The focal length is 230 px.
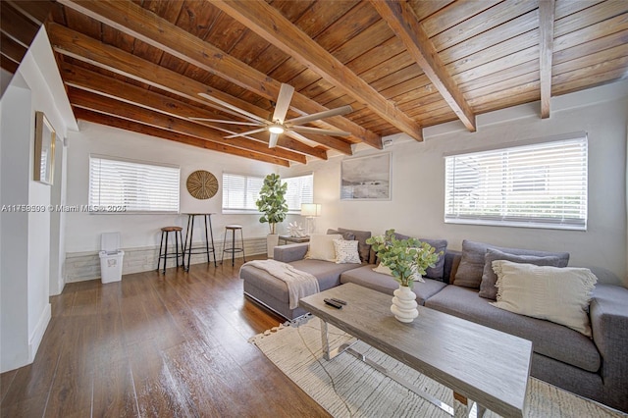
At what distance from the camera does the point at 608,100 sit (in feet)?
7.06

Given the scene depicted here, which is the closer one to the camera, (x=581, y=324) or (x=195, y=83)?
(x=581, y=324)

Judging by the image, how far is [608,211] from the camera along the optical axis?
215cm

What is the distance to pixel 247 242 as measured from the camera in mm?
5621

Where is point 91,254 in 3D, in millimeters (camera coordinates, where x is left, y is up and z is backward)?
(3612, -741, -3666)

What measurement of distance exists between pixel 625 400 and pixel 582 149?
216cm

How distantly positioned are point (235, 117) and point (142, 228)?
9.21 feet

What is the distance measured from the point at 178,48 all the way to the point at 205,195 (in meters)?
3.59

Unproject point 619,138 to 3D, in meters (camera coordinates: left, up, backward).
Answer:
(-2.86, 0.66, -2.11)

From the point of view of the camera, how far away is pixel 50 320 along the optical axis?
2.36 m

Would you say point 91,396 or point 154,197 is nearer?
point 91,396

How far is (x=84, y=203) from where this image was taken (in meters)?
3.66

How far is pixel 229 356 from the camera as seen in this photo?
6.26 ft

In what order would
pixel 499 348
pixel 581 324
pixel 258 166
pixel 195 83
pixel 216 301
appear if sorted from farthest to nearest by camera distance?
pixel 258 166
pixel 216 301
pixel 195 83
pixel 581 324
pixel 499 348

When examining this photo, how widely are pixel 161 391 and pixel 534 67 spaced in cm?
389

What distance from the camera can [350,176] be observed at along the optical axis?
4398mm

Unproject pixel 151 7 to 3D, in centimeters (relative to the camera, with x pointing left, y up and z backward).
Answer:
(111, 138, -155)

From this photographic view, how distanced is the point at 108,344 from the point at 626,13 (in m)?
4.58

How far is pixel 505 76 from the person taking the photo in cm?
210

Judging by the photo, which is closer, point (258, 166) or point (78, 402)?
point (78, 402)

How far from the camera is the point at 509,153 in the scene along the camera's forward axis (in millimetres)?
2725

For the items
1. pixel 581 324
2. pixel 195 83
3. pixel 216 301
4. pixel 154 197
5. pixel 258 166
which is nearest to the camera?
pixel 581 324

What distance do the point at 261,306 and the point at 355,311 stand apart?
1529 mm
